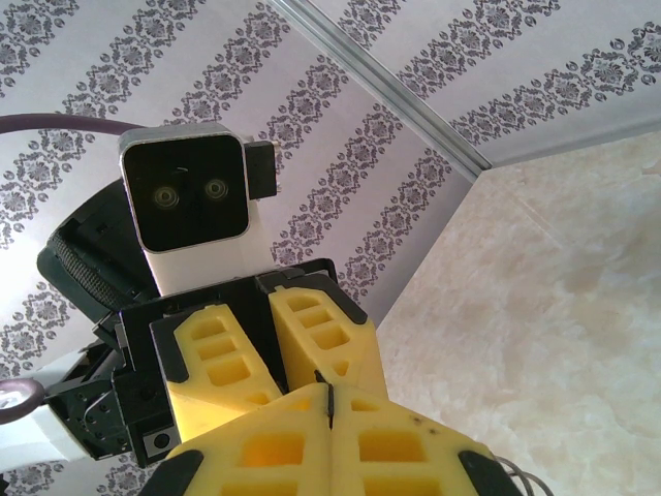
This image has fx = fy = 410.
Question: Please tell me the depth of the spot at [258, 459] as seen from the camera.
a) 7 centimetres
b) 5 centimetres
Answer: a

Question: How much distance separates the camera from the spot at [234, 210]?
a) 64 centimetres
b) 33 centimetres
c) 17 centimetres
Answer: c

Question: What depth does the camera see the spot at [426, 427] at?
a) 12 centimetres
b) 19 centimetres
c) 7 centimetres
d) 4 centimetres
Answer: c

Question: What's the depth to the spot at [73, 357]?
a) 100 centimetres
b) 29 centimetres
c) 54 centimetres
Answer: b

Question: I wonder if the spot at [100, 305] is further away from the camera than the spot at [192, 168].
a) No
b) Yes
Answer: b

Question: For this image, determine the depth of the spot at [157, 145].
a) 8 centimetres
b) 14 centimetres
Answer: b

